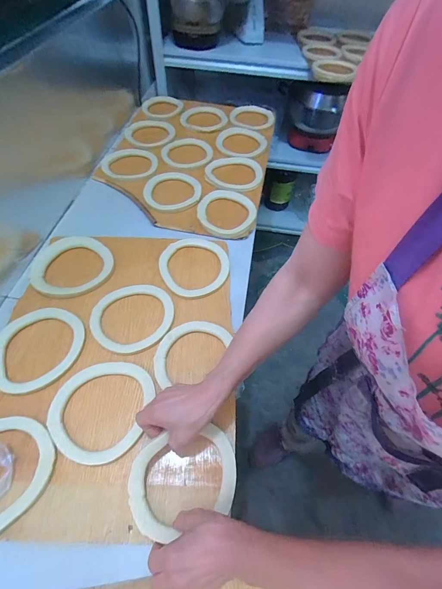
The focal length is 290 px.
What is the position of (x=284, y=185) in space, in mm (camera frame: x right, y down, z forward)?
(399, -678, 1824)

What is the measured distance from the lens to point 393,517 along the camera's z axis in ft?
3.361

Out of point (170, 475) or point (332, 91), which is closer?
point (170, 475)

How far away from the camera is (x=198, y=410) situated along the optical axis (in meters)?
0.402

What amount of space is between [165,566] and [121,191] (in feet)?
2.753

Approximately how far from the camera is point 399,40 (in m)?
0.185

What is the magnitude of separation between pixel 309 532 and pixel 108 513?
94.2 cm

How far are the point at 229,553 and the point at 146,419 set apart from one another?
0.183 metres

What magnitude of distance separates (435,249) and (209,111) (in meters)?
1.190

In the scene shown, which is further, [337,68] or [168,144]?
[337,68]

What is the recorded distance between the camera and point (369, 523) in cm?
103.4

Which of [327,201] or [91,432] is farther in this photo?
[91,432]

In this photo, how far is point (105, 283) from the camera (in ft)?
2.113

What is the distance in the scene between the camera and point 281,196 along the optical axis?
1863 mm

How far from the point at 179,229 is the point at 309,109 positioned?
112.8cm

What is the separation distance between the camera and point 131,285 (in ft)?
2.122

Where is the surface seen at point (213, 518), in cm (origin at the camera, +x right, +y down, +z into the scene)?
(-1.0, 27.3, 35.6)

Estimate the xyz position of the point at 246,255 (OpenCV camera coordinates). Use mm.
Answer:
(65, -99, 742)

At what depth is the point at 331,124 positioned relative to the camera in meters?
1.467

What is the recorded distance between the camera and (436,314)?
21.6 cm

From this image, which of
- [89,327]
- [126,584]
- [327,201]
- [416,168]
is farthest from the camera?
[89,327]

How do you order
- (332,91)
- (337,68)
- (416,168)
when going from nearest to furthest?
(416,168)
(337,68)
(332,91)

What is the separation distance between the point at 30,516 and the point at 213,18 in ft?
5.902
